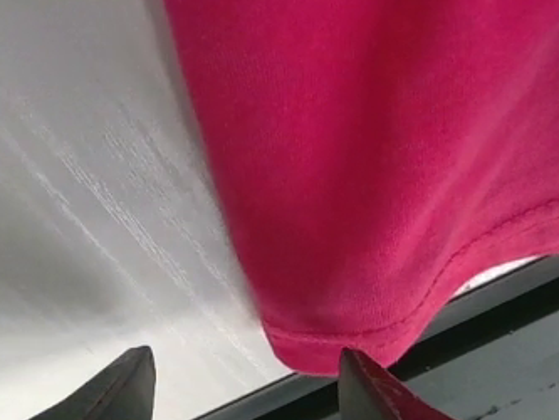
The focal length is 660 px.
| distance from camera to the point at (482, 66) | 109 mm |
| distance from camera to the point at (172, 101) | 113 mm |
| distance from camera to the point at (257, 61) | 105 mm |
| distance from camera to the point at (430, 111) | 112 mm |
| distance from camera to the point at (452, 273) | 158 mm |
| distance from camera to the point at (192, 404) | 189 mm |
